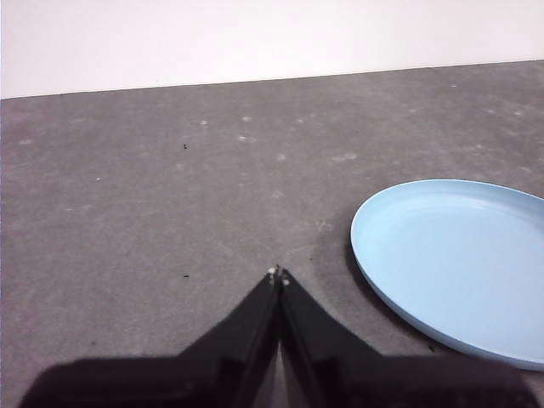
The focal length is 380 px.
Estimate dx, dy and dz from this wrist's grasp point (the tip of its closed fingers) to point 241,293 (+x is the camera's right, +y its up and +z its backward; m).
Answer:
(-0.028, -0.040, -0.156)

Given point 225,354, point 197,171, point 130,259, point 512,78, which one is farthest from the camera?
point 512,78

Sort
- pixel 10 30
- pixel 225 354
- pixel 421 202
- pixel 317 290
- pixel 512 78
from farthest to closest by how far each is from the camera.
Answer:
pixel 512 78 > pixel 10 30 > pixel 421 202 > pixel 317 290 > pixel 225 354

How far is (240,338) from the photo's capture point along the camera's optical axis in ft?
0.28

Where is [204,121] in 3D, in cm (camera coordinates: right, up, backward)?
(-11.2, 12.5, -58.3)

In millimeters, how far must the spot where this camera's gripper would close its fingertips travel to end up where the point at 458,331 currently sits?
179

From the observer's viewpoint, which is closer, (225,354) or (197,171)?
(225,354)

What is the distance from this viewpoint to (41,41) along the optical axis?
2.134 feet

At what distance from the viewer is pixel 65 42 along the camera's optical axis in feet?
2.17

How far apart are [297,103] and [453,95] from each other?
0.27m

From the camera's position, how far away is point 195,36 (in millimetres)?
703

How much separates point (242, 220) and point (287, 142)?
0.19 m

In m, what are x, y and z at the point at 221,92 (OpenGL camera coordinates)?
(-0.105, 0.206, -0.705)

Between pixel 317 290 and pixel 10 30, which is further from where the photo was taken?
pixel 10 30

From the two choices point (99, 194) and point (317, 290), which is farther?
point (99, 194)

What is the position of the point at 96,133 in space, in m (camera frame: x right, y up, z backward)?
(-0.256, 0.100, -0.546)

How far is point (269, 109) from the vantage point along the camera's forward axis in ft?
2.06

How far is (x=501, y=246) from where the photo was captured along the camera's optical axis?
328 millimetres

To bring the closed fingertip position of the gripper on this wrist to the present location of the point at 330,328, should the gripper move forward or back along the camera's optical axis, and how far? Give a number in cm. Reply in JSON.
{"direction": "back", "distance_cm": 4.3}

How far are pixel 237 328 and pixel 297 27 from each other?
0.74 m

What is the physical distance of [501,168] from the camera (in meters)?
0.46

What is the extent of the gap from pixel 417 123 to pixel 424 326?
40.4 centimetres

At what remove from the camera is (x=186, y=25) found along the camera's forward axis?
691 millimetres

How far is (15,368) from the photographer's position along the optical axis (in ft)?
0.78

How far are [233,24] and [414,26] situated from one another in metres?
0.37

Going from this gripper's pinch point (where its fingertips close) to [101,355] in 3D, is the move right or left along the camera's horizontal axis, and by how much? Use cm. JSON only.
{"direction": "left", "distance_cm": 11.2}

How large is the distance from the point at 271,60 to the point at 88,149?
403 millimetres
